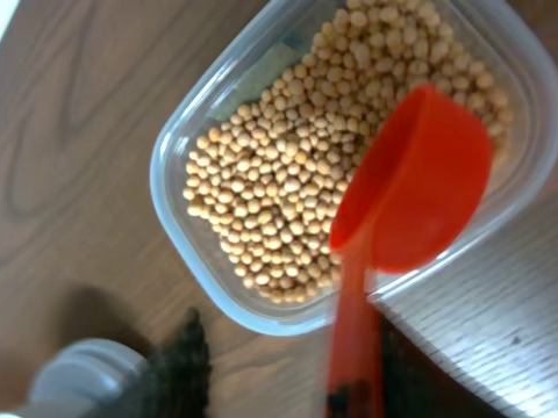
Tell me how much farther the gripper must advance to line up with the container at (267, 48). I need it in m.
Around 0.099 metres forward.
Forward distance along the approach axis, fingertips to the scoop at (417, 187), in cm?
4.0 centimetres along the approach axis.
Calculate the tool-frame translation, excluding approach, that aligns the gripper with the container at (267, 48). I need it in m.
The gripper should go 0.003 metres to the left and 0.066 metres up.
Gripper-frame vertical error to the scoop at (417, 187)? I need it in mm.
The gripper's vertical error to the scoop at (417, 187), expressed in its own frame, is 27 millimetres up.
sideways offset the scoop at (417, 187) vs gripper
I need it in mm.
About 46 millimetres to the right, I think.
